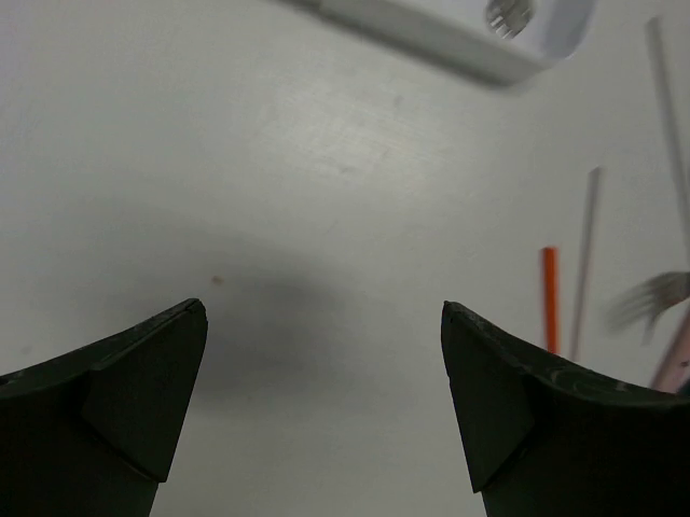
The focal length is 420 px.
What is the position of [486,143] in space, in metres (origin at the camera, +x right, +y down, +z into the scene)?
(0.093, -0.074, 0.262)

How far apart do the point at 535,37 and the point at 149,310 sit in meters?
0.285

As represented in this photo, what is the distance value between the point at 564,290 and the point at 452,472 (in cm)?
15.0

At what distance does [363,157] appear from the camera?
25.5 cm

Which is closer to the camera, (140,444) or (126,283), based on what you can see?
(140,444)

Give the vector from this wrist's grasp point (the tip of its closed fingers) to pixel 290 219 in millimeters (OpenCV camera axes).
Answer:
(-23, -43, 107)

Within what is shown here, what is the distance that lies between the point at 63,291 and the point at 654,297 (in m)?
0.388

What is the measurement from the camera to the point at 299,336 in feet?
0.885

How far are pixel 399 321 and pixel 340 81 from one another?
0.152 m

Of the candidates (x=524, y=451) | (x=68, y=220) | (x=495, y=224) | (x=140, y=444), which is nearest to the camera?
(x=524, y=451)

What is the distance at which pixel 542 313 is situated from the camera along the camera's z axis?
28.6cm

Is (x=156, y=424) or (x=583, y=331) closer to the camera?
(x=156, y=424)

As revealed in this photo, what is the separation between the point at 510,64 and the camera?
0.756 ft

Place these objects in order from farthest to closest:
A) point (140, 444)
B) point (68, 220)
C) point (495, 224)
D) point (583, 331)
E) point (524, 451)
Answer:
point (583, 331), point (495, 224), point (68, 220), point (140, 444), point (524, 451)

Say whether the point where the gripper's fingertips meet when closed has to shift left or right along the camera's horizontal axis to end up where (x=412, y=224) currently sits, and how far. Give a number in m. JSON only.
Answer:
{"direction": "right", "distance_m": 0.053}

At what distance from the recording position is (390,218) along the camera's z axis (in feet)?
0.864

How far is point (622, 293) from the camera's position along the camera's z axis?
290 millimetres

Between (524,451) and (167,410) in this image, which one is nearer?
(524,451)

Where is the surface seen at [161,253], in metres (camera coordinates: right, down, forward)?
(-0.105, -0.005, 0.252)

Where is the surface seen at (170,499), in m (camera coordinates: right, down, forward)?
(-0.111, 0.158, 0.279)

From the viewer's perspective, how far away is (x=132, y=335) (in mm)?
107

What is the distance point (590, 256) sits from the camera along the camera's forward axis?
0.283 metres

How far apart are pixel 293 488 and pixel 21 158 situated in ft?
0.868

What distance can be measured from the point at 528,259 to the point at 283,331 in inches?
6.59

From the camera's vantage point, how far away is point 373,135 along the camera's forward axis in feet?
0.832

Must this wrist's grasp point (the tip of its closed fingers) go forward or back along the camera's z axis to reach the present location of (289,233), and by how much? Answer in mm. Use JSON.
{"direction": "forward", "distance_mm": 109}

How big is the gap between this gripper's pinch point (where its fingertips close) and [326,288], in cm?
11.7
